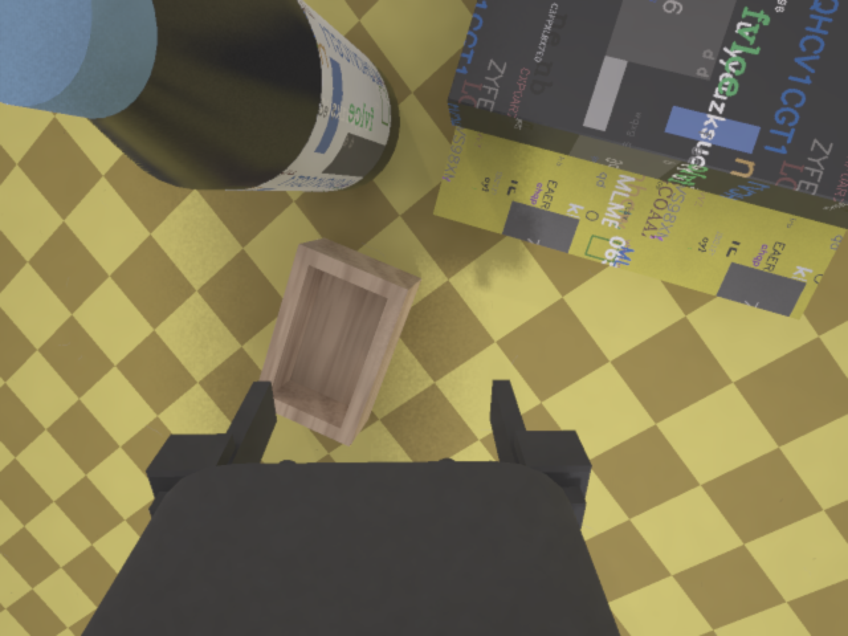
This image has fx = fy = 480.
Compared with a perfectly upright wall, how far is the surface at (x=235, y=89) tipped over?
Approximately 29 degrees
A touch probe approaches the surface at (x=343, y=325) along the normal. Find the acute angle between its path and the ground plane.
Approximately 90 degrees
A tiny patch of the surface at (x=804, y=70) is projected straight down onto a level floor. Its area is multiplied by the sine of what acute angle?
Approximately 77 degrees
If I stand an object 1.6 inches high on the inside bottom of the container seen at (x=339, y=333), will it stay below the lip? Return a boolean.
False
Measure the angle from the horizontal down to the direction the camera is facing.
Approximately 72 degrees
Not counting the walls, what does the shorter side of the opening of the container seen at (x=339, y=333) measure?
Approximately 1.3 inches
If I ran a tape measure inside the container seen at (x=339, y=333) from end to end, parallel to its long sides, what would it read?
Approximately 2.4 inches
